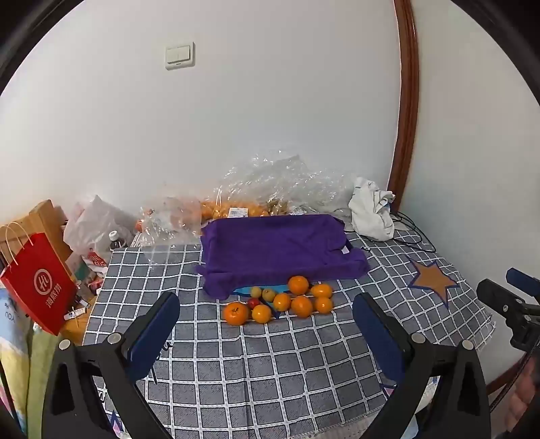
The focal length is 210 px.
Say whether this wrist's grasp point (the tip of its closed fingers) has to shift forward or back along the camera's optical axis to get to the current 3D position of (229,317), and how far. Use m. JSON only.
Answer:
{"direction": "forward", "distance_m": 0.192}

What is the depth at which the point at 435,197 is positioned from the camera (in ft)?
1.797

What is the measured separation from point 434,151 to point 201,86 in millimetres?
798

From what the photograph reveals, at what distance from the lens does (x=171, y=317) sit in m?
0.093

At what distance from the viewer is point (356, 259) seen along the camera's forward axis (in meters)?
0.434

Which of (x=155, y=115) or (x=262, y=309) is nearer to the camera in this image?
(x=262, y=309)

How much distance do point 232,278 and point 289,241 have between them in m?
0.200

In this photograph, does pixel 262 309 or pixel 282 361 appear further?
pixel 262 309

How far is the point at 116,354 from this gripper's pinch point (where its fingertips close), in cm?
9.7

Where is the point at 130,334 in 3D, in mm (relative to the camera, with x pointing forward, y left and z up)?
(64, 56, -41)

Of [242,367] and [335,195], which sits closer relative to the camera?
[242,367]

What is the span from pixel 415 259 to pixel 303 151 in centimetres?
48.6

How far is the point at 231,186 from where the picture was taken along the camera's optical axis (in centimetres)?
61.8

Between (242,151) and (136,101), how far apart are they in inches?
15.43

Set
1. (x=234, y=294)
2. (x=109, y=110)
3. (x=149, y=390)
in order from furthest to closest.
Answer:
(x=109, y=110), (x=234, y=294), (x=149, y=390)

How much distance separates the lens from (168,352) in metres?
0.274

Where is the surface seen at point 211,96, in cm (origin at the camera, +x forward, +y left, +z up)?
(49.6, 16.1, 40.2)

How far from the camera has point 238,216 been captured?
0.598 m

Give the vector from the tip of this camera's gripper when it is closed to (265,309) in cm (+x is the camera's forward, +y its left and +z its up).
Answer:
(21.0, 0.2, -9.4)

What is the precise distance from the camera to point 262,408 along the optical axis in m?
0.216

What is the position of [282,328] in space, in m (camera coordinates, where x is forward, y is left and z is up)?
(0.331, -0.028, -0.162)

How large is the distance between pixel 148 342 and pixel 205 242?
0.427 m

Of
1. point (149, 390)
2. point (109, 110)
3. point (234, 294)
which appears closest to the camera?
point (149, 390)

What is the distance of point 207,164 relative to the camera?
611 millimetres

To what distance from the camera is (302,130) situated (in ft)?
1.972

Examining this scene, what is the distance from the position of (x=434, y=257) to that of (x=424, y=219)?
206mm

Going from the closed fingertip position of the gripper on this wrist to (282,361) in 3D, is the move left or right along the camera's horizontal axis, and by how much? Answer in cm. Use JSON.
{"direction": "right", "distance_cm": 2.5}
